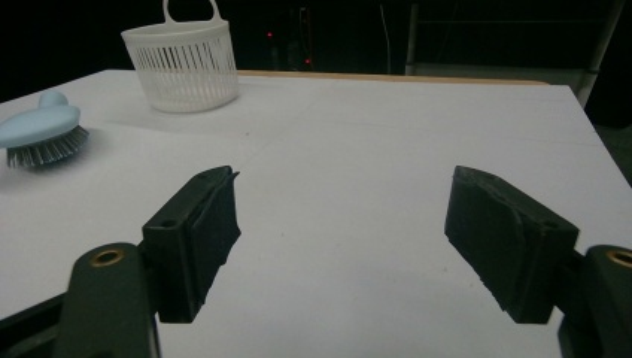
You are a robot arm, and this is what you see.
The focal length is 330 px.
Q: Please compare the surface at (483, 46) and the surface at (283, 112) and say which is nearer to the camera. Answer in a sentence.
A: The surface at (283, 112) is in front.
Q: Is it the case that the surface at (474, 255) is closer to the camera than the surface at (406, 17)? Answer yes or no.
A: Yes.
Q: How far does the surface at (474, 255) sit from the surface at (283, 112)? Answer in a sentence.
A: The distance is about 32.1 cm.
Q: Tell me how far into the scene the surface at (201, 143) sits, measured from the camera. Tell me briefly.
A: Approximately 33.0 cm.
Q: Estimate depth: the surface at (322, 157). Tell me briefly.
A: Roughly 28.7 cm from the viewpoint.
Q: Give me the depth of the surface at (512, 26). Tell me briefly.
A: Estimated at 138.3 cm.
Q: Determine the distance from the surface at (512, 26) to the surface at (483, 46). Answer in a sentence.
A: It comes to 12.8 cm.
